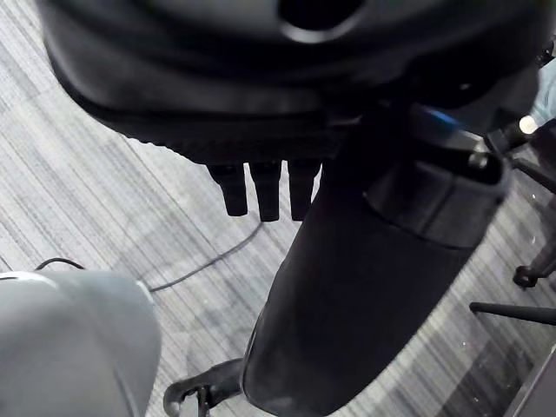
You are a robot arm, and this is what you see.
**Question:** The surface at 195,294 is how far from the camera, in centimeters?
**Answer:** 59.1cm

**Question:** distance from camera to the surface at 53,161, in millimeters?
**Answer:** 547mm

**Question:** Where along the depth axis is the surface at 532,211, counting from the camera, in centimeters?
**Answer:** 89.5cm

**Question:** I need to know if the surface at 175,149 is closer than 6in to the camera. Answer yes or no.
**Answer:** yes

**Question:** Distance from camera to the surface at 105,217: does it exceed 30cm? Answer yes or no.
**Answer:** yes

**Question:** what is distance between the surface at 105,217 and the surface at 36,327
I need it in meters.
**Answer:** 0.484m

